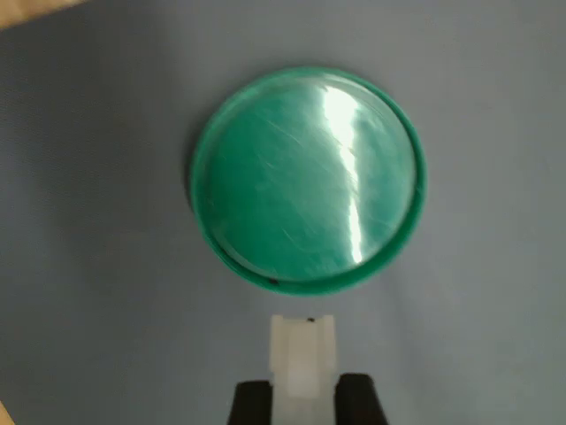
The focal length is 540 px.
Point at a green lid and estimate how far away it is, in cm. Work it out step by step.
Position in the image: (307, 177)
Endpoints: (214, 251), (401, 111)
Span in pixels = sqrt((401 - 214)**2 + (251 - 111)**2) = 234 px
Real span ~ 8.6 cm
Distance = focal length * real span / span in pixels = 540 * 8.6 / 234 = 19.8 cm
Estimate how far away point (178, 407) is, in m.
0.236
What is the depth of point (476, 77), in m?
0.198
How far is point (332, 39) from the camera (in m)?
0.190
